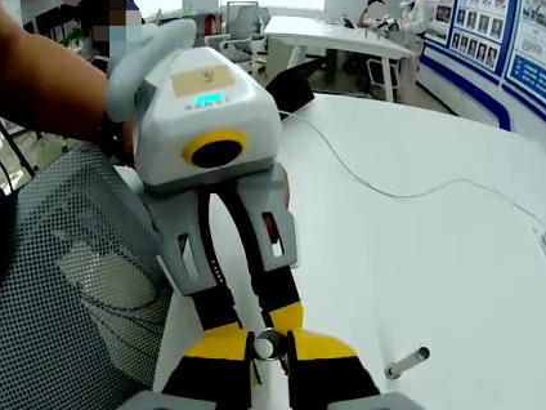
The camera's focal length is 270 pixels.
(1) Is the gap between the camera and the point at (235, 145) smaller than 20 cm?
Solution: Yes.
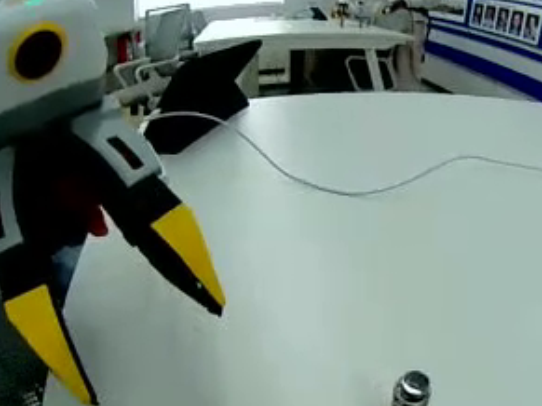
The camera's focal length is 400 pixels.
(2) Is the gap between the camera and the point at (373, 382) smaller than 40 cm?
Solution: Yes.
